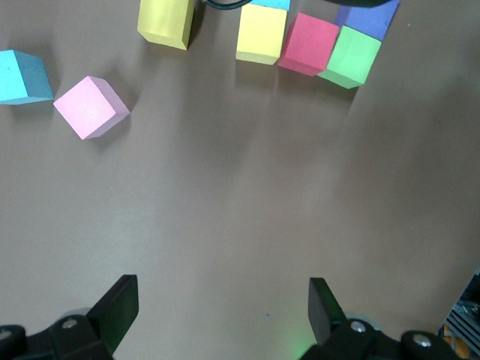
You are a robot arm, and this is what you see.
Depth estimate for the green cube, please. Report lengths in cm.
Answer:
39.8 cm
In this picture, how far from the camera is the yellow block @ column 163, row 19? Report lengths in cm.
Answer:
37.5 cm
What distance separates the pink block @ column 91, row 106 from the camera? Report lengths in cm.
Answer:
39.4 cm
Could you tell me whether the green cube would fit into a gap 3 cm wide?
Answer:
no
